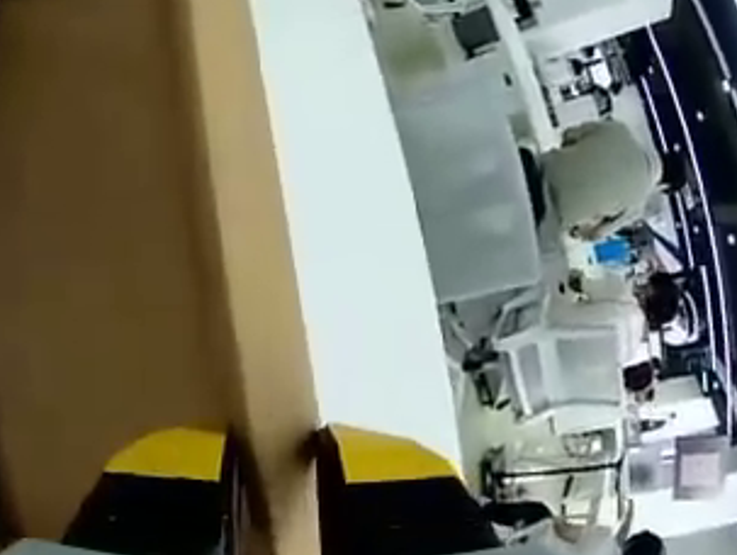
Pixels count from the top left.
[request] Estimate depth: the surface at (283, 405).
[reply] 12cm
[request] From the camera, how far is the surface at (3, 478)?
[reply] 18cm
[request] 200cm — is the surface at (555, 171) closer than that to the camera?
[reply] no
